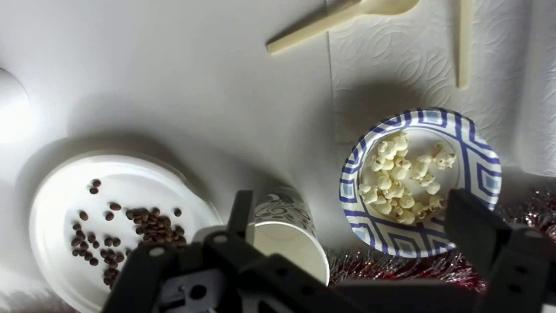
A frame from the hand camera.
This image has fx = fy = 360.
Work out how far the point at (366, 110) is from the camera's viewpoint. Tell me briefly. It's about 35.0cm away.
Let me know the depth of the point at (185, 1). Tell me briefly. 33.5cm, roughly.
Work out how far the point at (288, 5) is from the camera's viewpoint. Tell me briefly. That's 32.8cm.
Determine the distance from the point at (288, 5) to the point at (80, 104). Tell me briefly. Best guess: 23.1cm.
